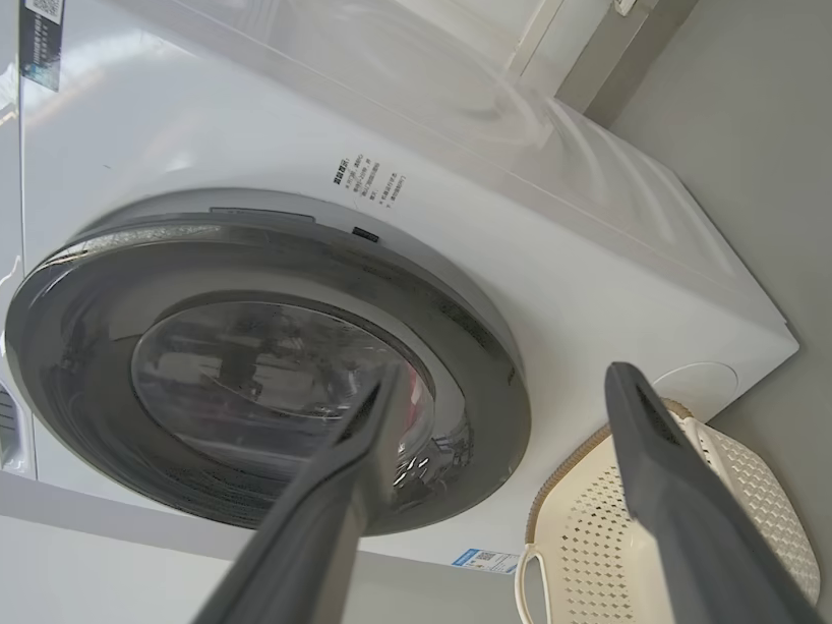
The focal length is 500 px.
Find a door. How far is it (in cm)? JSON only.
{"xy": [75, 337], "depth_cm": 41.1}
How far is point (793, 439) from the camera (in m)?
0.507
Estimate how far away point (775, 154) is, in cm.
66.6
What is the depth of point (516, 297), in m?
0.452
